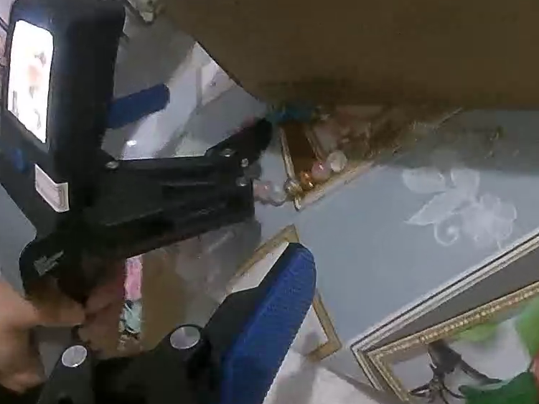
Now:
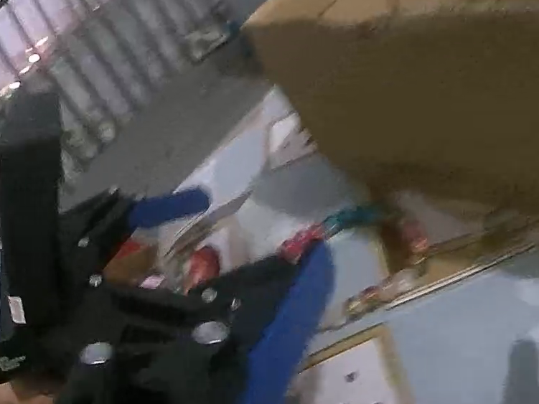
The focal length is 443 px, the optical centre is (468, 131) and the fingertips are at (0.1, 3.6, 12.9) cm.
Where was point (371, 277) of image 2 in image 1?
[281, 184]
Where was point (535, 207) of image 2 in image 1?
[415, 103]
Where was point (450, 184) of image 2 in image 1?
[342, 92]
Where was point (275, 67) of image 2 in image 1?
[180, 16]
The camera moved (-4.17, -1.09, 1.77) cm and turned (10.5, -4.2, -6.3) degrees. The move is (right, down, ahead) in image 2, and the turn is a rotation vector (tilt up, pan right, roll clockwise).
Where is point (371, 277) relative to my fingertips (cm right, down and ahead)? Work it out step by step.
In image 1: (281, 184)
Lens distortion: too large to triangulate
Estimated depth ≈ 20.8 cm
Right of the camera ≈ -4.8 cm
Down from the camera ≈ 7.3 cm
Offset = (right, down, depth) − fingertips = (-4.8, 7.3, 20.8) − (0.1, 3.6, 12.9) = (-4.9, 3.7, 7.9) cm
If I closed now, would that point be between the fingertips? no
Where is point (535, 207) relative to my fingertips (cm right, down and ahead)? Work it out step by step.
In image 1: (415, 103)
Lens distortion: small
With the camera's turn undone = (415, 103) rotated by (-10.5, 4.2, 6.3) degrees = (446, 180)
Parallax in x = 446 − 535 = -89 px
Pixels from centre = 446 − 468 = -22 px
Depth = (focal length × move right − pixels from centre × move ahead) / parallax = (443 × (-4.17) − (-22) × 1.77) / (-89) = (-1847.31 − (-38.94)) / (-89) = -1808.37 / (-89) = 20.3 cm
Right of the camera = (x − centre x) × depth / focal length = (535 − 468) × 20.3 / 443 = 3.1 cm
Down from the camera = (y − centre y) × depth / focal length = (207 − 131) × 20.3 / 443 = 3.5 cm
Offset = (right, down, depth) − fingertips = (3.1, 3.5, 20.3) − (0.1, 3.6, 12.9) = (3.0, -0.1, 7.4) cm
If I closed now, would that point be between the fingertips? no
